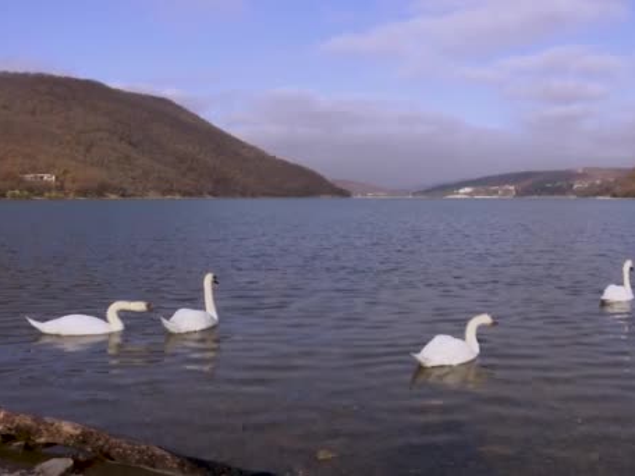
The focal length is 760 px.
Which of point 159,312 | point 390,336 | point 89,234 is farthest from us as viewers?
point 89,234

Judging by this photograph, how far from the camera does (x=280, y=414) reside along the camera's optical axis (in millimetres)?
9517

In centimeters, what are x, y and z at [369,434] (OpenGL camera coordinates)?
(60, -226, -871)

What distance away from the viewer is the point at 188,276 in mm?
25025

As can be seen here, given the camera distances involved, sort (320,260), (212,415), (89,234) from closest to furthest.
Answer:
(212,415) → (320,260) → (89,234)

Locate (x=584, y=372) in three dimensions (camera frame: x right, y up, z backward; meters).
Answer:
(4.06, -2.05, -11.41)

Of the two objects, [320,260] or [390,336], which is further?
[320,260]

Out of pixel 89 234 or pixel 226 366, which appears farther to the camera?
pixel 89 234

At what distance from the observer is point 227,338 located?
14401 millimetres

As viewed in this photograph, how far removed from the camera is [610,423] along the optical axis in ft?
29.4

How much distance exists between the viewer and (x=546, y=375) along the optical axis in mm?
11263

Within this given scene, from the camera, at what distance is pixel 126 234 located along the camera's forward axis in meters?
46.0

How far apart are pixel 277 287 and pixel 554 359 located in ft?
34.6

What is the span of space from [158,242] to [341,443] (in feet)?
105

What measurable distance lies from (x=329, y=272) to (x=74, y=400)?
1547 centimetres

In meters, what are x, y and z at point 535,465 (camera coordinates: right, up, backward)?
(2.25, -2.35, -7.77)

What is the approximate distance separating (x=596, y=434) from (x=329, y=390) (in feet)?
12.0

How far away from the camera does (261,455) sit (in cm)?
808

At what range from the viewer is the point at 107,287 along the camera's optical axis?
880 inches

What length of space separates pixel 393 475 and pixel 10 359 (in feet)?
25.8

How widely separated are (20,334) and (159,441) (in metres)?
7.49

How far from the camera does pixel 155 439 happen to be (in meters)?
8.77

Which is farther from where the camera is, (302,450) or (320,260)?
(320,260)
